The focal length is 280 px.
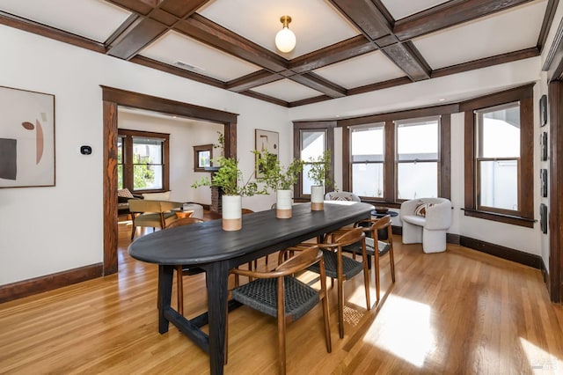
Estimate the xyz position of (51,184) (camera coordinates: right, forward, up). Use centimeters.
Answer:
(-241, 295, 3)

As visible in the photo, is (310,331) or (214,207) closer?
(310,331)

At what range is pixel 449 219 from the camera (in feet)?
14.0

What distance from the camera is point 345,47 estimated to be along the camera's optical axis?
10.5 ft

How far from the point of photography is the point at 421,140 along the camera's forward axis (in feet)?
16.4

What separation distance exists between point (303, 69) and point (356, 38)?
92 cm

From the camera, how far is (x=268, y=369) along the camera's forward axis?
1781mm

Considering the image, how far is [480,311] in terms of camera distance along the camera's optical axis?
2471 millimetres

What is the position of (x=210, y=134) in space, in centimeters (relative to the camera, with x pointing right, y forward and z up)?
(-209, 830, 157)

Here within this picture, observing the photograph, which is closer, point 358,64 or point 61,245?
point 61,245

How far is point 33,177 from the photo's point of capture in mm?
2836

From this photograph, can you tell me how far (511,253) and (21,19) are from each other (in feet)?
20.4

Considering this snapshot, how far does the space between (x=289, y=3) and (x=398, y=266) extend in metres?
3.23

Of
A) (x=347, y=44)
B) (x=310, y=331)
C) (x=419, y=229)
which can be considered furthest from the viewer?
(x=419, y=229)

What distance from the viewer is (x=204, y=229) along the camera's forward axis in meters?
2.14

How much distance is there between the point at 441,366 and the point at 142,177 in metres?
7.93

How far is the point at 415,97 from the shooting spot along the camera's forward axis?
4492mm

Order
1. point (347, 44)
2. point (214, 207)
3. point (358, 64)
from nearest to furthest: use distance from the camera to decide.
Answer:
1. point (347, 44)
2. point (358, 64)
3. point (214, 207)

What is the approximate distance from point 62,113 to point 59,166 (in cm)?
57

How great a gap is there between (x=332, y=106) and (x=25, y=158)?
4608 millimetres

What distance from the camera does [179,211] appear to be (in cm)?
516

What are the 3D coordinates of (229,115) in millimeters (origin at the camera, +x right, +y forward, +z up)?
(-890, 4781, 1220)

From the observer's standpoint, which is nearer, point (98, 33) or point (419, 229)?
point (98, 33)
